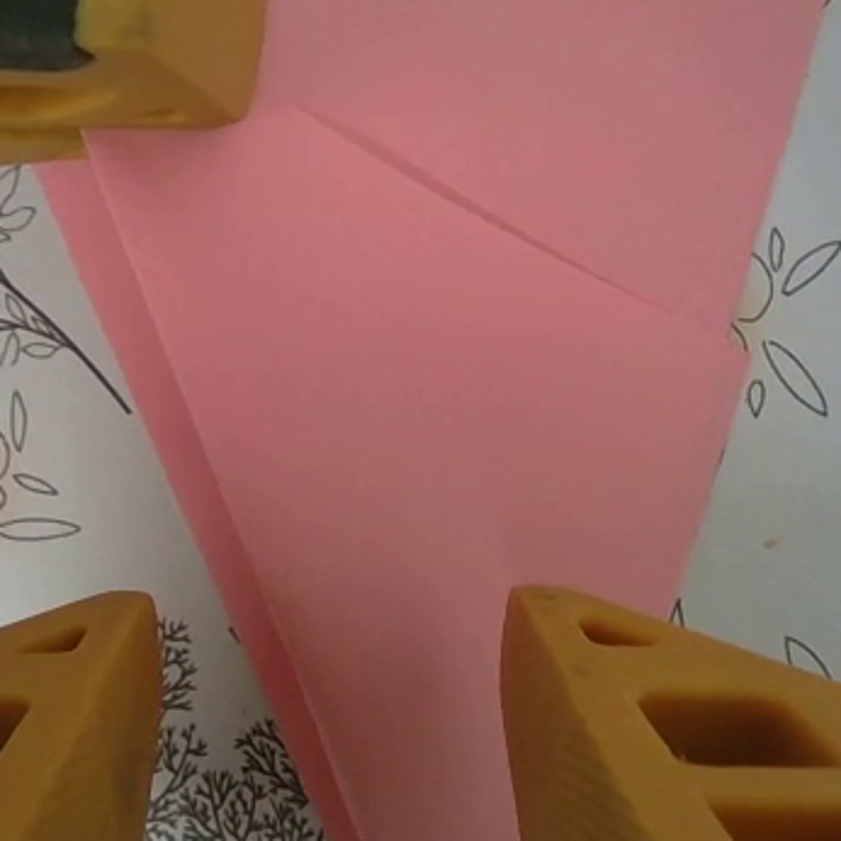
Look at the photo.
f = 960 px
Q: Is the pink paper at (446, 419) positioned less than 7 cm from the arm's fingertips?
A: yes
